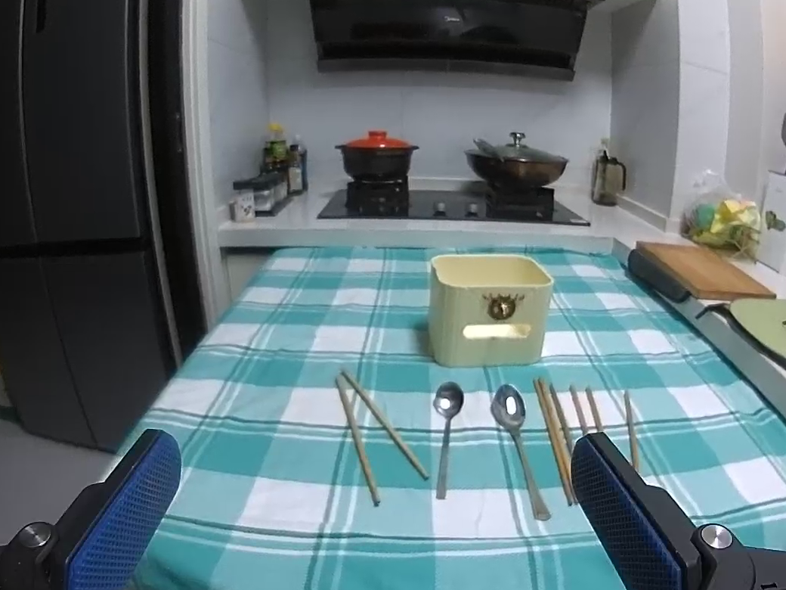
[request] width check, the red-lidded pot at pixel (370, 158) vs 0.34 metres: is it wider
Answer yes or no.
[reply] No.
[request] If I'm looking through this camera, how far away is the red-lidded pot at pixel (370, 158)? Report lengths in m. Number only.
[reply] 1.31
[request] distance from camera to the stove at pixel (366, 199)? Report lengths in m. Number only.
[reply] 1.34
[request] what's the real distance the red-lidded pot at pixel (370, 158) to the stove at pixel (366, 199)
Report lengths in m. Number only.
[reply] 0.12
